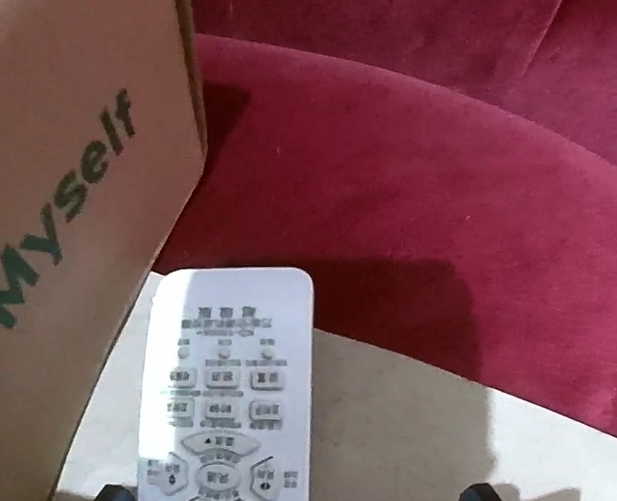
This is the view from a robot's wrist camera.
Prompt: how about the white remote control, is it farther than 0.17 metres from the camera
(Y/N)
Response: N

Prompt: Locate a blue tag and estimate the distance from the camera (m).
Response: I can't tell, because I don't see any blue tag.

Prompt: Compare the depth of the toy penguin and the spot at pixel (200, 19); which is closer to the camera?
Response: I can't see the toy penguin here.

